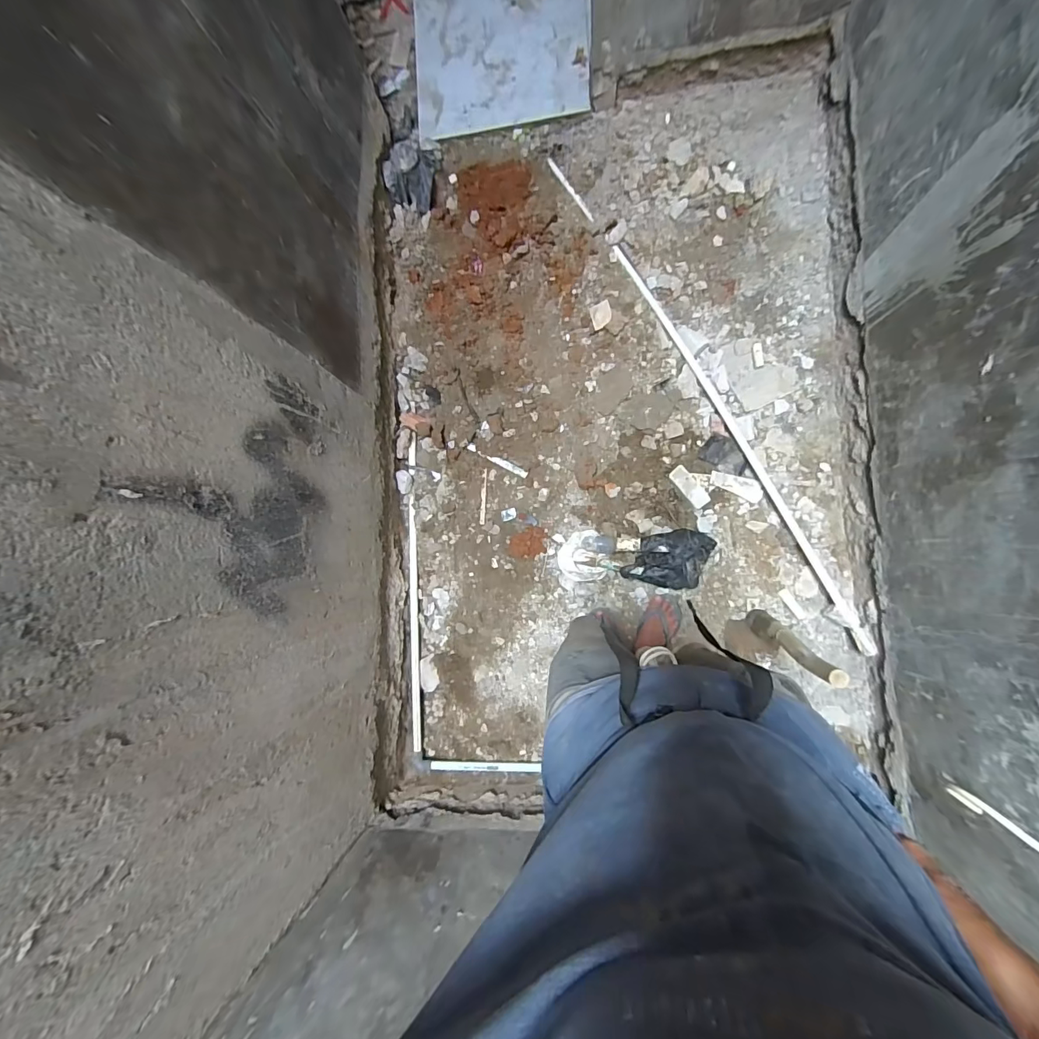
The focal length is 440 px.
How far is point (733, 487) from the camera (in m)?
1.381
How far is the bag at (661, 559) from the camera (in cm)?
135.1
